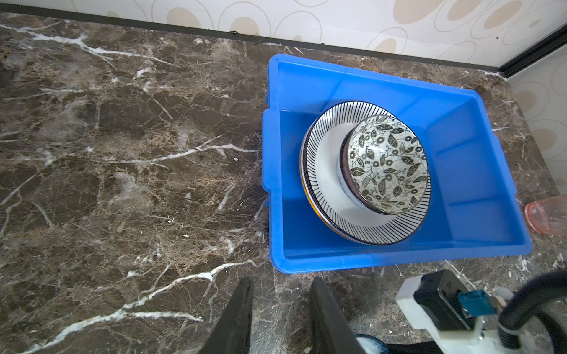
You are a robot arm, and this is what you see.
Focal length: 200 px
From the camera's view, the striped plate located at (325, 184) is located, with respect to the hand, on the right.
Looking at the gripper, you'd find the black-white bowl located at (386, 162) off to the right in this shot.
